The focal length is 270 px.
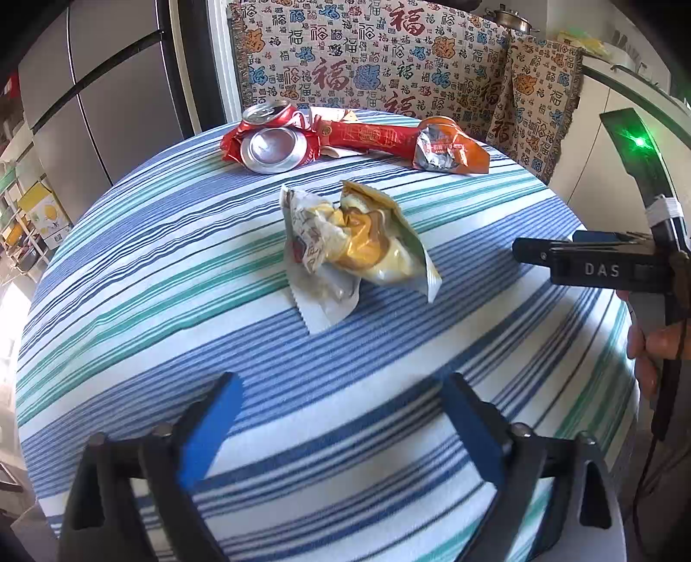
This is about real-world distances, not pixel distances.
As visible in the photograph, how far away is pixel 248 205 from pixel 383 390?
18.0 cm

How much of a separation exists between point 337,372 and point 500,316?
10.2 centimetres

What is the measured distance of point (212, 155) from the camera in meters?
0.284

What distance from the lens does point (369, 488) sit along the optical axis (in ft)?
0.291

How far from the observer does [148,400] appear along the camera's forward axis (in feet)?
0.348

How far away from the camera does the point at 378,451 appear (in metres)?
0.098

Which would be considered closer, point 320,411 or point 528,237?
point 320,411

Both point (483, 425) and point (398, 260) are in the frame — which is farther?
point (398, 260)

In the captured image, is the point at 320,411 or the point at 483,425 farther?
the point at 320,411

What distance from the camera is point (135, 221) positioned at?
8.02 inches

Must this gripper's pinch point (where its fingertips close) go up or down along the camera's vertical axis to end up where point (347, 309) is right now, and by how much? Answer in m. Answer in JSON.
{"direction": "up", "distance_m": 0.029}

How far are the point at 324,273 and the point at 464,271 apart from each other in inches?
3.63

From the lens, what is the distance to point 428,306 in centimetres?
14.3

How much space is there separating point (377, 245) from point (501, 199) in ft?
0.629

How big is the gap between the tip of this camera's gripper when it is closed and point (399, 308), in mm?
45

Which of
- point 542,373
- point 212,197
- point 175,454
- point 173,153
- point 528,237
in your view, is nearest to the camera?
point 175,454

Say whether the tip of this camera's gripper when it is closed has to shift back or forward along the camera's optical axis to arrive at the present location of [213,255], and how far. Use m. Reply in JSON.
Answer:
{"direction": "forward", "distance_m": 0.040}

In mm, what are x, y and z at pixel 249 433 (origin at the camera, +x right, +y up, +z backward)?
(-40, -60, -102)

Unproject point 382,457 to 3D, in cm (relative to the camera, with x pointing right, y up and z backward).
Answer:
(1.8, -6.7, -9.7)

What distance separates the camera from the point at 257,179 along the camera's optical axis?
233 millimetres

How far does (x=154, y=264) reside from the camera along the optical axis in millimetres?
166

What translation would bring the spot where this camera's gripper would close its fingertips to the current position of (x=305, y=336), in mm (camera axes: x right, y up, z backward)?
(-17, 15, -1)

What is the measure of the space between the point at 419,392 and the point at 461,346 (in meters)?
0.035

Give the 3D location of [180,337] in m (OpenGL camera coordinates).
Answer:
(-0.091, -0.023, -0.130)

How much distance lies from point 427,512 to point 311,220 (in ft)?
0.480

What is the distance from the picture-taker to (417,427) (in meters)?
0.104

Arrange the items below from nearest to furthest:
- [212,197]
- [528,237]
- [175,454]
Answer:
[175,454]
[528,237]
[212,197]
